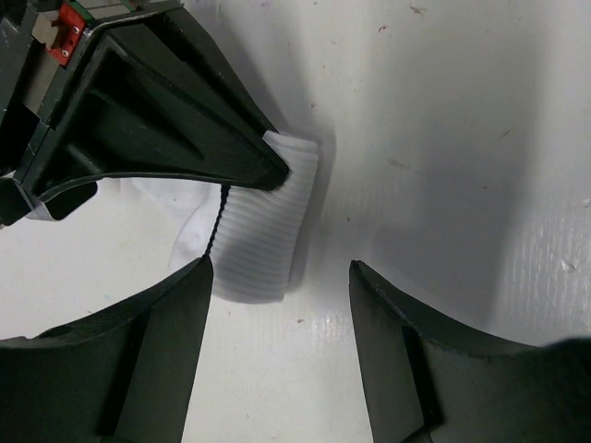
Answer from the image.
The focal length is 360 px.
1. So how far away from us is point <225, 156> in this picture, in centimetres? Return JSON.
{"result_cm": 14.9}
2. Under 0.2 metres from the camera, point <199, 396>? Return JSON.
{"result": false}
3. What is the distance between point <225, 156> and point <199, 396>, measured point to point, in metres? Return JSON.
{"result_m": 0.176}
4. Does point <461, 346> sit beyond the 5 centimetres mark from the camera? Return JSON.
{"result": true}
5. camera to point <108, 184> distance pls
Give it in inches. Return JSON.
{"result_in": 10.8}
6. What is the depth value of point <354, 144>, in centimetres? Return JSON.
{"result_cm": 16.0}
